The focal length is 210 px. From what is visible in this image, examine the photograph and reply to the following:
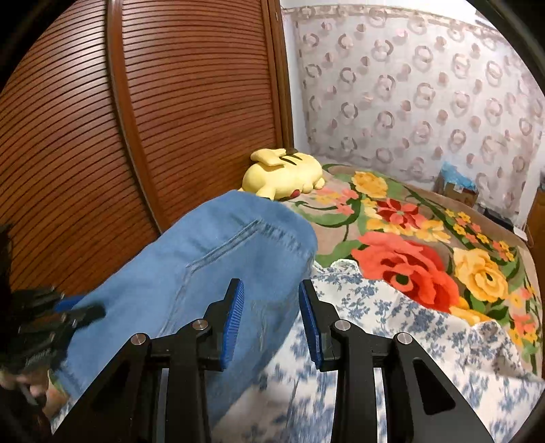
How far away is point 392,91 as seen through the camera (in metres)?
1.052

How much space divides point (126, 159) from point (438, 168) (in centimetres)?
176.3

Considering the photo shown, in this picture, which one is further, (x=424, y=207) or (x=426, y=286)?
(x=424, y=207)

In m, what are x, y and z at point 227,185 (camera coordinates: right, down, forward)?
(-0.174, -0.195, 0.826)

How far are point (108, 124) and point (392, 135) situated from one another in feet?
5.332

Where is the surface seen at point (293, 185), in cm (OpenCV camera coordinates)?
(8.4, -18.3, 78.5)

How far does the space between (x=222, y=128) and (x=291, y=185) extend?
1.105 feet

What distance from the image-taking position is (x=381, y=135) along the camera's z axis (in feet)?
4.246

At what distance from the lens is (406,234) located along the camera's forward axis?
0.622 m

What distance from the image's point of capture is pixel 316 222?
0.694m

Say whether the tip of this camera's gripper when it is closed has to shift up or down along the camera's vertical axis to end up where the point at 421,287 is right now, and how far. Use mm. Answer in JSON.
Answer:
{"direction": "down", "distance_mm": 105}

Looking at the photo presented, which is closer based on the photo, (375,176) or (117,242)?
(117,242)

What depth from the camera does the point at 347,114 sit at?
1.364m

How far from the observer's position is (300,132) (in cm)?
169.8

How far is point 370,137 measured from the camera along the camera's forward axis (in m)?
1.356

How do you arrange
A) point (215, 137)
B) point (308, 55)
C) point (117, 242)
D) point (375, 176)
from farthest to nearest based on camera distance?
point (308, 55) > point (375, 176) > point (215, 137) > point (117, 242)

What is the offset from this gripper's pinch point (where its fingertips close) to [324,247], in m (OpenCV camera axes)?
(0.154, 0.003, 0.473)

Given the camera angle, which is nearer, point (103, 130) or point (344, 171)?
point (103, 130)

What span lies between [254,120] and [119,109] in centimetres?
56.2

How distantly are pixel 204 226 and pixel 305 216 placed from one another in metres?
0.524

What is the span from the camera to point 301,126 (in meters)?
1.660

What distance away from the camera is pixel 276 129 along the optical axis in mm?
954

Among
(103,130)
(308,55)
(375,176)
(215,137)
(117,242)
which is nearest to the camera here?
(103,130)

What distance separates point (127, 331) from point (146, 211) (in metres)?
0.567

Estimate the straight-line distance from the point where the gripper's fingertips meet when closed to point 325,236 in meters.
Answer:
0.539

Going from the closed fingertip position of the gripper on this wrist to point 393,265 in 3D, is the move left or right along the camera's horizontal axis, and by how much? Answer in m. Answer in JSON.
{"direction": "right", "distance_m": 0.347}

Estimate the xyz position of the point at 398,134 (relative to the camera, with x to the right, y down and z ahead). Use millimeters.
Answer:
(916, -716, 1205)
